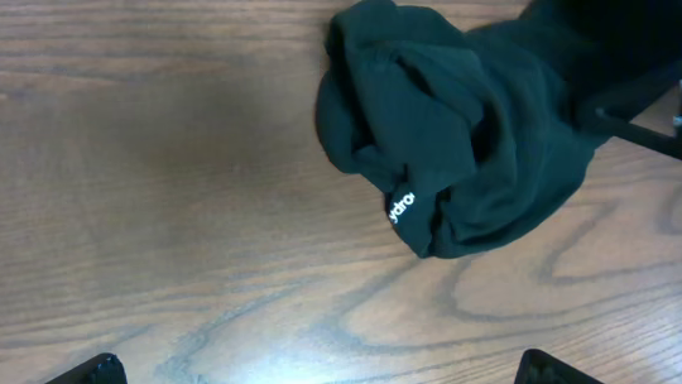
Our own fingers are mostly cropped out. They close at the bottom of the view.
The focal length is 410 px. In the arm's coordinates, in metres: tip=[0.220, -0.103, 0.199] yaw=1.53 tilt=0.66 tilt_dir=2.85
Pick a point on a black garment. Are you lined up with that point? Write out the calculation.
Black garment: at (445, 101)
Going straight down, the gripper lands at: (253, 324)
Error right in the picture ≈ 0.104 m
Error up in the picture ≈ 0.137 m
Picture right, in the arm's axes = (cos(yaw), sin(yaw)) = (cos(1.53), sin(1.53)) = (0.041, 0.999)
Picture up, in the arm's axes = (-sin(yaw), cos(yaw)) = (-0.999, 0.041)
Move = error right × picture right + error up × picture up = 0.104 × (0.041, 0.999) + 0.137 × (-0.999, 0.041) = (-0.133, 0.110) m
New position = tip + move = (0.220, -0.103) + (-0.133, 0.110) = (0.087, 0.007) m
Length of the move = √((-0.133)² + 0.110²) = 0.173 m
Lined up (within 0.02 m)? 0.173 ≥ 0.02, so no
